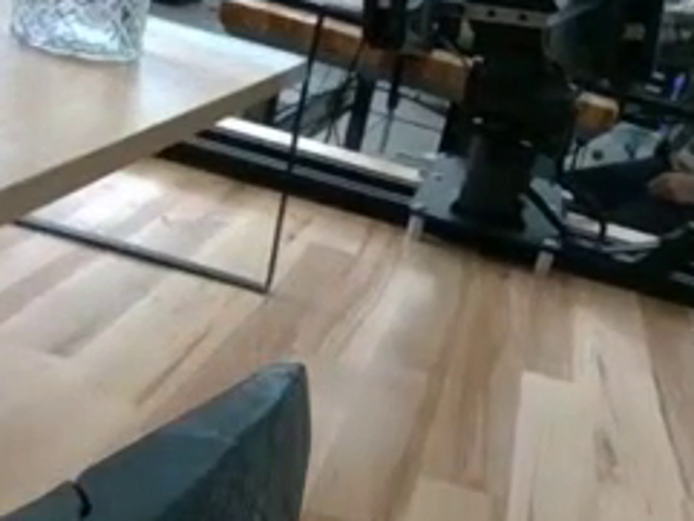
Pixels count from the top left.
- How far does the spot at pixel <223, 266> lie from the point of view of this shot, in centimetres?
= 62.7
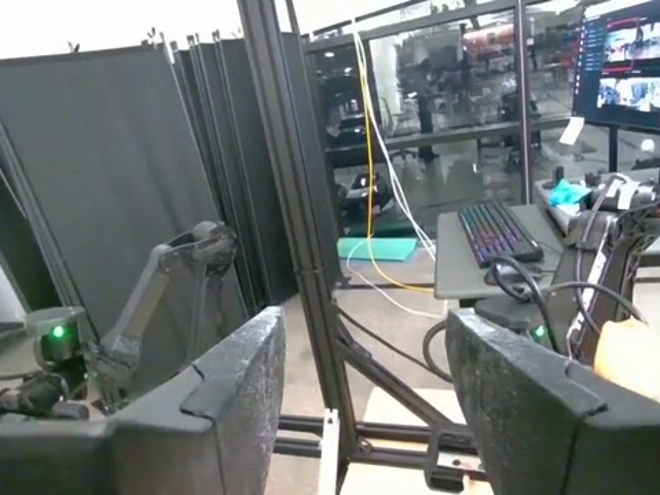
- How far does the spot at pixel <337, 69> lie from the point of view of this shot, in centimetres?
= 346.4
